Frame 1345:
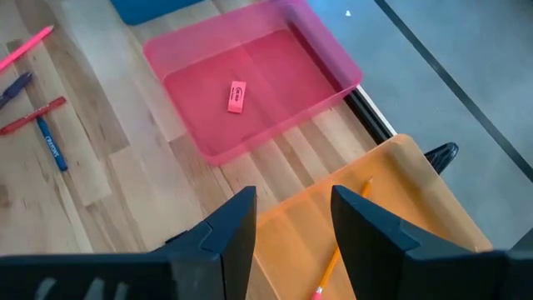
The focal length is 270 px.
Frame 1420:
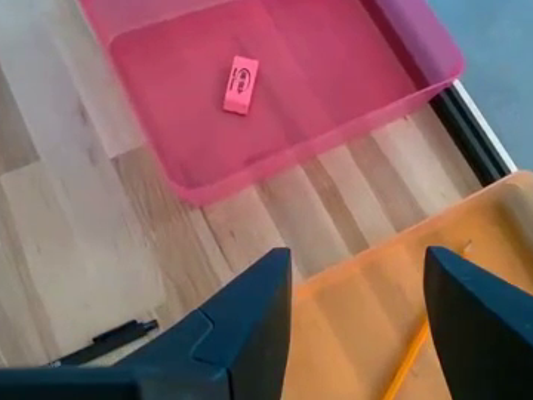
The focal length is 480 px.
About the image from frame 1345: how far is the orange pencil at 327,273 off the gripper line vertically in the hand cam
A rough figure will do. You need 21 cm down.
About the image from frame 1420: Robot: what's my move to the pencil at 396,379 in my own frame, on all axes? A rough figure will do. The pencil at 396,379 is 5 cm to the right, 20 cm down and 19 cm forward.
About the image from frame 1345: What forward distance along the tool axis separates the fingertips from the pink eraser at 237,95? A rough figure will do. I'd say 32 cm.
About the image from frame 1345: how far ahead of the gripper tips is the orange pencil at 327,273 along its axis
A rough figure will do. Something like 17 cm.
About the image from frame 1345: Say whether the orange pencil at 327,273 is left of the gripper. no
